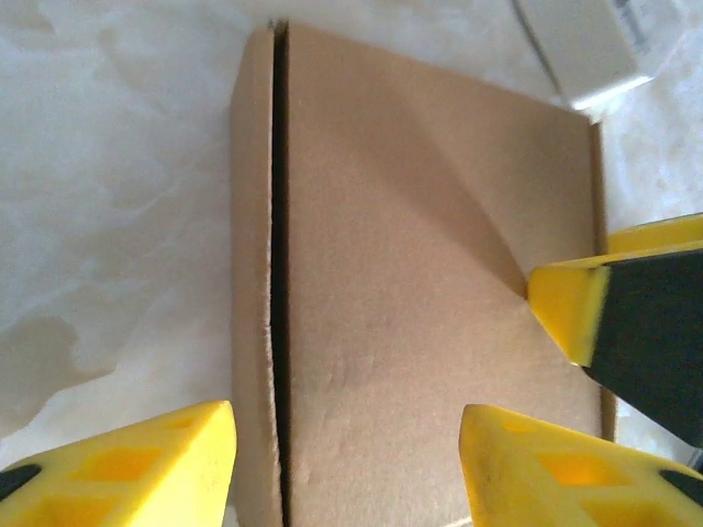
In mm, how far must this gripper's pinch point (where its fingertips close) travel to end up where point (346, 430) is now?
32

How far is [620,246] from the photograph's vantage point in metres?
0.200

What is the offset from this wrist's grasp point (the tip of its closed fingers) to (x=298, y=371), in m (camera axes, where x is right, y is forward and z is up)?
(-0.013, 0.024, 0.006)

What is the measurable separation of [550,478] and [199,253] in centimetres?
12.9

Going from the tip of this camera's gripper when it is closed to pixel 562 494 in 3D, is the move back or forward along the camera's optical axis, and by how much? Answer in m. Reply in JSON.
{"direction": "back", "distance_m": 0.036}

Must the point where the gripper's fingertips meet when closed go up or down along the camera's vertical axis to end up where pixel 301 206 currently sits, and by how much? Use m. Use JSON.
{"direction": "up", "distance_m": 0.051}

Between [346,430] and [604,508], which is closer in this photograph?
[604,508]

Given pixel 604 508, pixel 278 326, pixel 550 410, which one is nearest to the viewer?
pixel 604 508

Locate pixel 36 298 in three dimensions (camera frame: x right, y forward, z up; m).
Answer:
(-0.094, 0.130, -0.009)

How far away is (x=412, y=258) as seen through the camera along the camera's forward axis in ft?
0.456

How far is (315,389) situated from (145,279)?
0.071 m

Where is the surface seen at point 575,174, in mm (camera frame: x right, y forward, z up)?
(98, 182, 39)

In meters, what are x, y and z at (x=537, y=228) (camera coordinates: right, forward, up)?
(0.076, 0.168, 0.015)

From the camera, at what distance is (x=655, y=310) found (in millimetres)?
121

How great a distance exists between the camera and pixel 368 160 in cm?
13.3

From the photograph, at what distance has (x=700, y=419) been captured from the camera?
0.388ft

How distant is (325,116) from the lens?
12.7cm

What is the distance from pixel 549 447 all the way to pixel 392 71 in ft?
0.385

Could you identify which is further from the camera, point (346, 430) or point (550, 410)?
point (550, 410)

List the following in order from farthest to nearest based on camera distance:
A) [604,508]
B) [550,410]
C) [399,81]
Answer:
[550,410] > [399,81] > [604,508]

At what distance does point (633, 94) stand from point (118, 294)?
0.348 m

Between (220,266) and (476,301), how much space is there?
0.092 m

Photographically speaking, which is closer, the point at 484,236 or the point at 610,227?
the point at 484,236

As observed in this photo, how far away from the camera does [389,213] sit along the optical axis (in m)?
0.136

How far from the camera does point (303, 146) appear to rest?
0.123 meters

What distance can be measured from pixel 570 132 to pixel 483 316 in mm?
94

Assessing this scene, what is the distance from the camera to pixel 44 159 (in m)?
0.133
